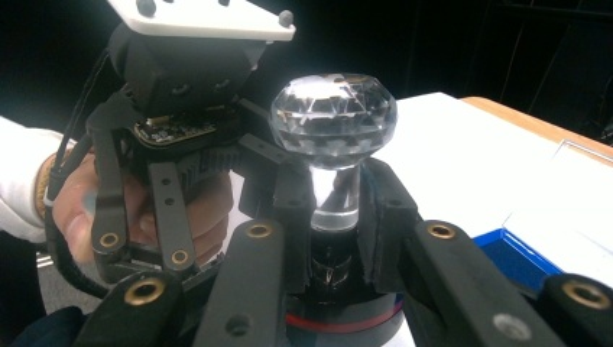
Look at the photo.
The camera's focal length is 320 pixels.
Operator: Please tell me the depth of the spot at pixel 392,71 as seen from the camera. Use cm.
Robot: roughly 129.6 cm
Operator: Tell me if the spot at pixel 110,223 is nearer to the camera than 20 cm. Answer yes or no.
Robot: yes
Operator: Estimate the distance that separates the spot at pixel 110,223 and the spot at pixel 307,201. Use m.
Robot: roughly 0.069 m
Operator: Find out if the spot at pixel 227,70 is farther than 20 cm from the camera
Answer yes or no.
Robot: no
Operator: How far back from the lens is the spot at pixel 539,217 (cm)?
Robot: roughly 29.6 cm
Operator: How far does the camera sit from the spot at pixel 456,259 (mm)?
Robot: roughly 61 mm
